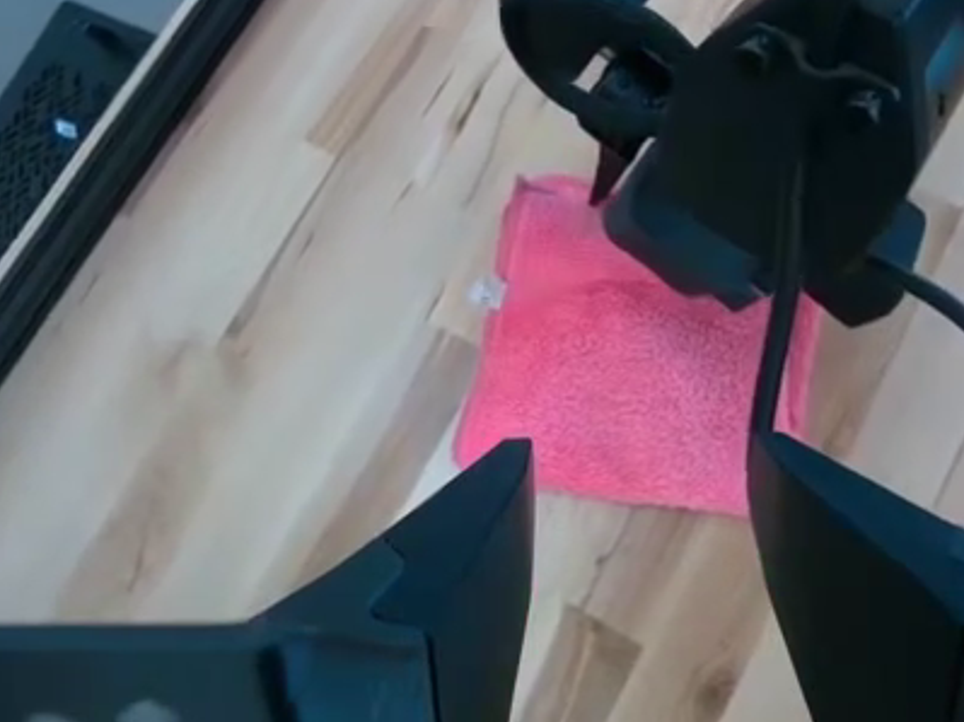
The approach depth from the fingertips to the towel at (614,377) is about 244 millimetres.
Distance from the claw tips to the small white tag at (486,293) is estimated at 299 millimetres.
